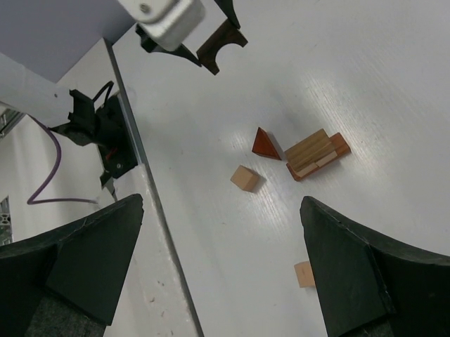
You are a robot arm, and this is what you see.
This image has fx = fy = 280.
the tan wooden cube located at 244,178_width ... 1.5 inches
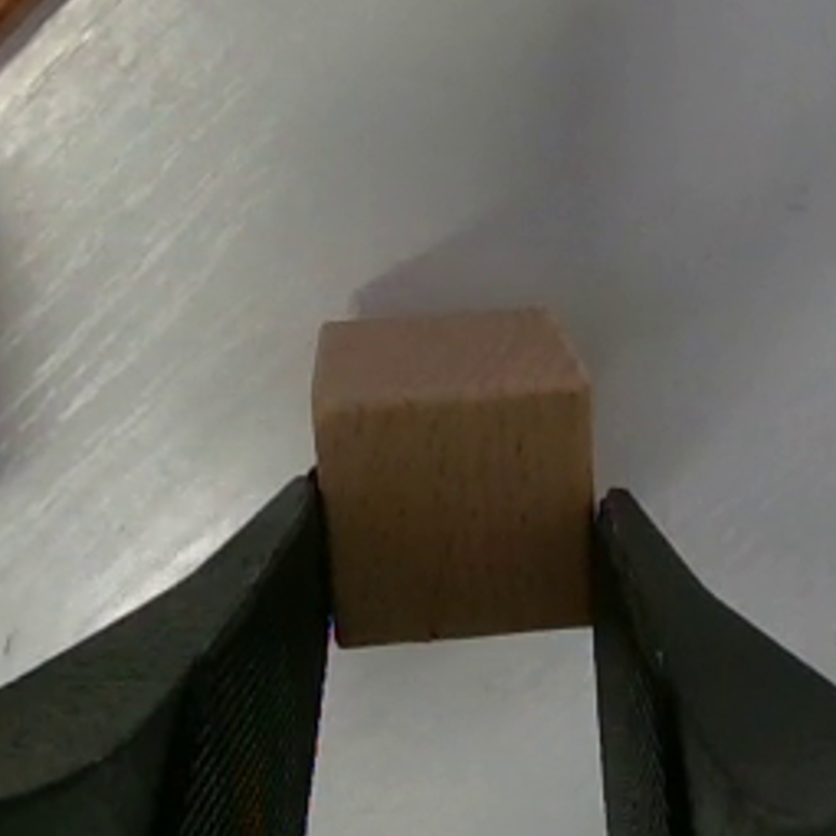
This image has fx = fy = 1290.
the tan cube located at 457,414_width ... 1.1 inches
